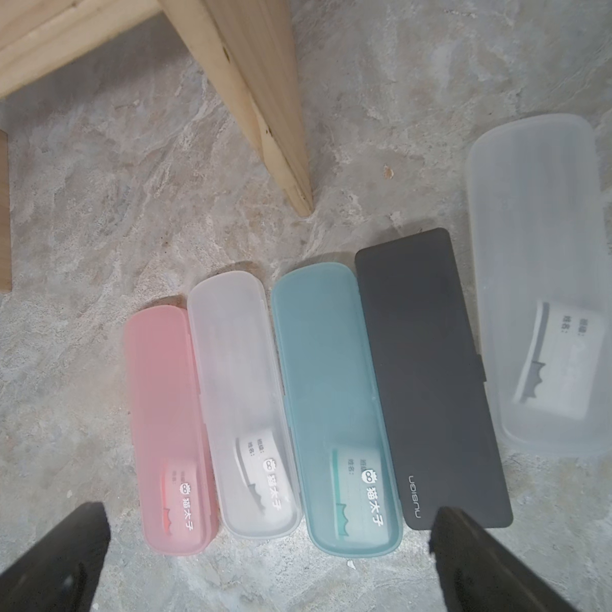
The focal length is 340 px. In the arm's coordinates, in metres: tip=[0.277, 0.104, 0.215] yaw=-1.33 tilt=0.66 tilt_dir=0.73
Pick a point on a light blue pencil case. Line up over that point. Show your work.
Light blue pencil case: at (345, 473)
Spot straight below the gripper: (352, 418)
Gap right in the picture ≈ -0.007 m
Gap up in the picture ≈ -0.040 m
Picture right, in the arm's axes = (cos(yaw), sin(yaw)) = (cos(-1.33), sin(-1.33)) = (0.238, -0.971)
Picture up, in the arm's axes = (-sin(yaw), cos(yaw)) = (0.971, 0.238)
Move = gap right * picture right + gap up * picture up = -0.007 * (0.238, -0.971) + (-0.040) * (0.971, 0.238) = (-0.041, -0.003) m
Target = tip + move = (0.277, 0.104) + (-0.041, -0.003) = (0.236, 0.101) m
Length of the move = sqrt((-0.041)^2 + (-0.003)^2) = 0.041 m
Lined up already (within 0.02 m)? 0.041 >= 0.02, so no
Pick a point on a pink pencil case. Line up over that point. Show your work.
Pink pencil case: at (175, 477)
Spot straight below the gripper: (352, 418)
Gap right in the picture ≈ -0.171 m
Gap up in the picture ≈ -0.062 m
Picture right, in the arm's axes = (cos(yaw), sin(yaw)) = (cos(-1.33), sin(-1.33)) = (0.238, -0.971)
Picture up, in the arm's axes = (-sin(yaw), cos(yaw)) = (0.971, 0.238)
Move = gap right * picture right + gap up * picture up = -0.171 * (0.238, -0.971) + (-0.062) * (0.971, 0.238) = (-0.101, 0.151) m
Target = tip + move = (0.277, 0.104) + (-0.101, 0.151) = (0.176, 0.255) m
Length of the move = sqrt((-0.101)^2 + 0.151^2) = 0.182 m
Lined up already (within 0.02 m)? 0.182 >= 0.02, so no
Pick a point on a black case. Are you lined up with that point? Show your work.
Black case: at (423, 349)
Spot straight below the gripper: (352, 418)
Gap right in the picture ≈ 0.053 m
Gap up in the picture ≈ 0.051 m
Picture right, in the arm's axes = (cos(yaw), sin(yaw)) = (cos(-1.33), sin(-1.33)) = (0.238, -0.971)
Picture up, in the arm's axes = (-sin(yaw), cos(yaw)) = (0.971, 0.238)
Move = gap right * picture right + gap up * picture up = 0.053 * (0.238, -0.971) + 0.051 * (0.971, 0.238) = (0.062, -0.039) m
Target = tip + move = (0.277, 0.104) + (0.062, -0.039) = (0.339, 0.065) m
Length of the move = sqrt(0.062^2 + (-0.039)^2) = 0.073 m
Lined up (within 0.02 m)? 0.073 >= 0.02, so no
